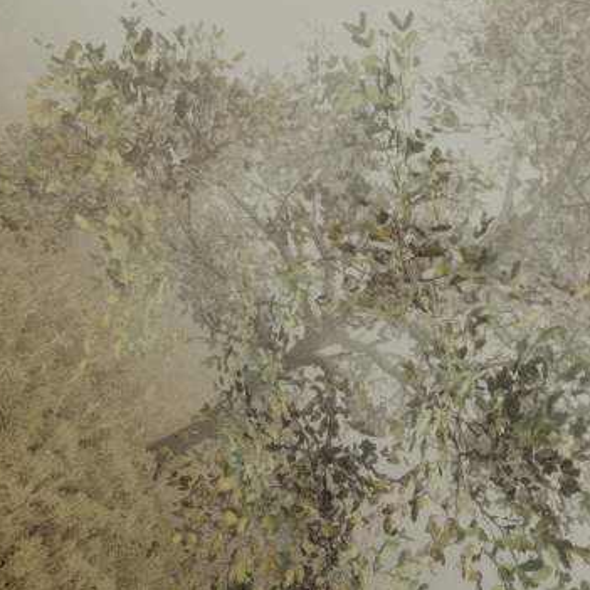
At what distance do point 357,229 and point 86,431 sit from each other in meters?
6.12

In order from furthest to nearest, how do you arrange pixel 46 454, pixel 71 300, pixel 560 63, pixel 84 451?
pixel 71 300, pixel 84 451, pixel 46 454, pixel 560 63

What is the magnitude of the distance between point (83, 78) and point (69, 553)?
6.28 meters

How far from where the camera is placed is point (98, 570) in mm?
8014

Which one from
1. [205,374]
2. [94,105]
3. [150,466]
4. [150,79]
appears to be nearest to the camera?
[94,105]

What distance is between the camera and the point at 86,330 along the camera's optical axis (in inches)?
461

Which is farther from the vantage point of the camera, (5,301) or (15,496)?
(5,301)

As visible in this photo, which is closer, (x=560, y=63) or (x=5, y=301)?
(x=560, y=63)

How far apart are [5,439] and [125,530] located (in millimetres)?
3037

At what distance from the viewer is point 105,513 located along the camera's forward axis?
9228 millimetres

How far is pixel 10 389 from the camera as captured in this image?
336 inches

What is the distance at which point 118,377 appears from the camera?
464 inches

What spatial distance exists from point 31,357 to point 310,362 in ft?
15.1

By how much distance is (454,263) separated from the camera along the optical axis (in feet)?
12.2

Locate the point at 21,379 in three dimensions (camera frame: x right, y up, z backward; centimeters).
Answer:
(-404, -119, -909)

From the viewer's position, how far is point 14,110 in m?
16.0

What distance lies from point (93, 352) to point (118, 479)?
8.36 ft

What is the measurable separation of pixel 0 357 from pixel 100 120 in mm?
3922

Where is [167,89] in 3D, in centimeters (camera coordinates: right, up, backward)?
(-170, 289, -757)

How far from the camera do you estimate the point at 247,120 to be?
861 centimetres

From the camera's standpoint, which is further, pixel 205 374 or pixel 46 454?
pixel 205 374

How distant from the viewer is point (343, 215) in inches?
327

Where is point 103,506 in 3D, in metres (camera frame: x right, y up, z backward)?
(-2.89, -3.26, -9.43)
